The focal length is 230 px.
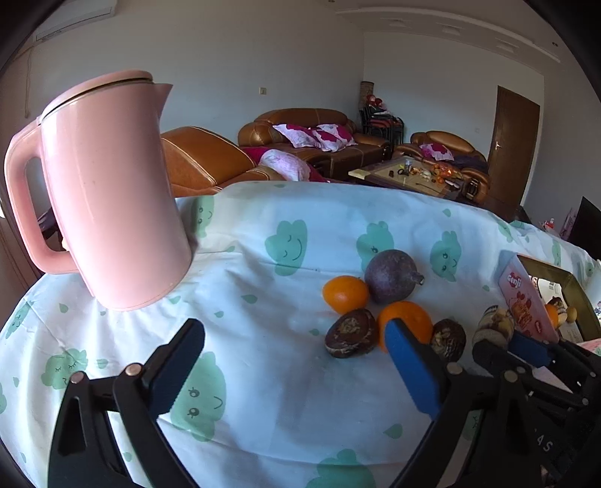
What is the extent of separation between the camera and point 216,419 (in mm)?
116

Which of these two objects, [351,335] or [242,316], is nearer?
[351,335]

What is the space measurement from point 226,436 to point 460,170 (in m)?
3.617

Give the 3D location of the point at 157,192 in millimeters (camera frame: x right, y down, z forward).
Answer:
(-128, -60, 183)

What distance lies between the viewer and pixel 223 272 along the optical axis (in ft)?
0.727

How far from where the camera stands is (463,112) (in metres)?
2.552

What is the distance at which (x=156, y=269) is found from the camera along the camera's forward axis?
19.5 centimetres

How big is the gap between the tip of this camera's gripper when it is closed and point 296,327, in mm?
54

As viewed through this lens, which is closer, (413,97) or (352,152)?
(352,152)

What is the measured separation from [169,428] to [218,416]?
38mm

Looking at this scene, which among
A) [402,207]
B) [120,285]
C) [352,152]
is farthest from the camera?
[352,152]

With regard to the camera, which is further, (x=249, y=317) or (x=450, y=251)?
(x=450, y=251)

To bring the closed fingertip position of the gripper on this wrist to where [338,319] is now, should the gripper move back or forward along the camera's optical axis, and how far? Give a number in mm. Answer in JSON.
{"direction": "forward", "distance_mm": 43}

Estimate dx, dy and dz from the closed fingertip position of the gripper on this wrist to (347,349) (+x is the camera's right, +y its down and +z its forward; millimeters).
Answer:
(37, 28, 13)

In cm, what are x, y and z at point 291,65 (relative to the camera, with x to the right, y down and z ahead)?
(-2.8, -251.5, 224.1)

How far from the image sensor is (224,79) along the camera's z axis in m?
1.785

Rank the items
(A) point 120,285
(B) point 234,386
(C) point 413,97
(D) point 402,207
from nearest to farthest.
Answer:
(B) point 234,386 → (A) point 120,285 → (D) point 402,207 → (C) point 413,97

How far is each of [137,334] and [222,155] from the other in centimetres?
98.2

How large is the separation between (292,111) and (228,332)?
2.890 m

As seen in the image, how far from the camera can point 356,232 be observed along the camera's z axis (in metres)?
0.241

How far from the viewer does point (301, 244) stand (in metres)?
0.243

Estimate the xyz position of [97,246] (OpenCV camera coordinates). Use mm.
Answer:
(-174, -10, 147)

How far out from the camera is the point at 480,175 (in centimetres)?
226.7

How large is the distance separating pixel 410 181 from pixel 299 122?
1.620 meters

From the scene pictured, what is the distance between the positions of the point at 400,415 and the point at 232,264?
8.06 inches

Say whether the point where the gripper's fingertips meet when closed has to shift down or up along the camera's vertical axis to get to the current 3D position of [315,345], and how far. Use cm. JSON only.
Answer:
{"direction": "down", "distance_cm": 3.3}

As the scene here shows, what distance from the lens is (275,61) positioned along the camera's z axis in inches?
80.76
